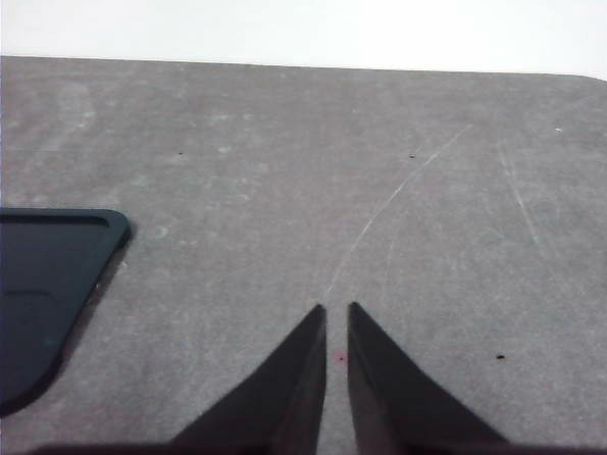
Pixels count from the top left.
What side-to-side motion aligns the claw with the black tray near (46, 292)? 17.3 cm to the left.
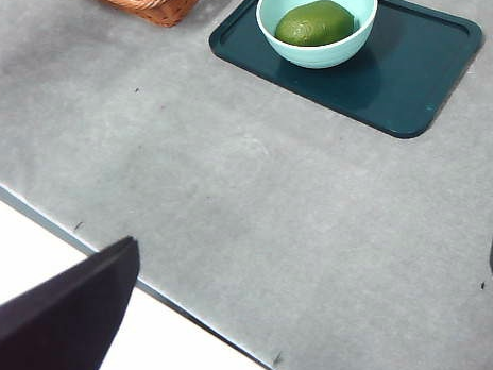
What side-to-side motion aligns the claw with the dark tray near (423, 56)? 11.2 cm to the right.
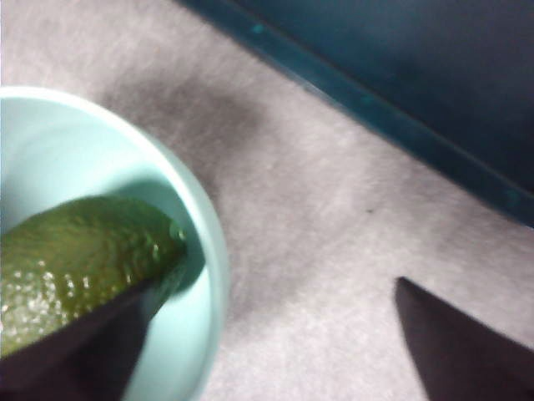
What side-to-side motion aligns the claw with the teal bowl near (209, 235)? 1.8 cm to the left.
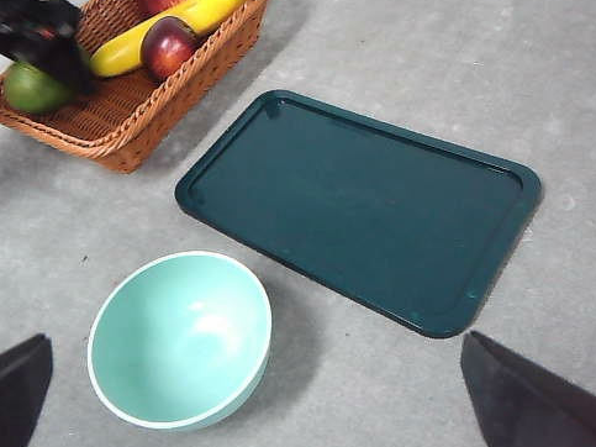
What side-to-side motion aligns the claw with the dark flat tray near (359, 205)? 8.2 cm to the right.
